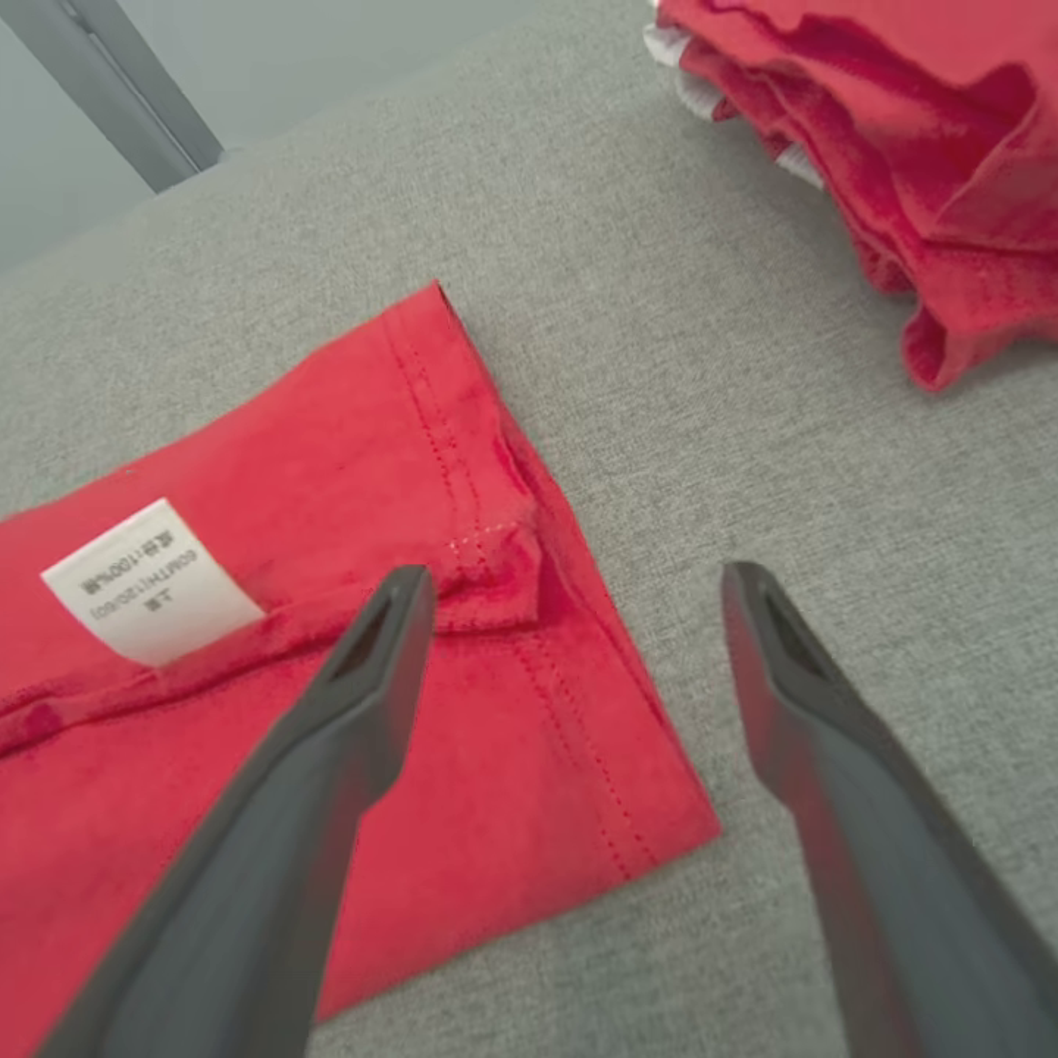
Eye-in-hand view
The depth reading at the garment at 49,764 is 16.2cm.
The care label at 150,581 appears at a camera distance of 13.7cm.
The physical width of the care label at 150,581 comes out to 2.7cm.
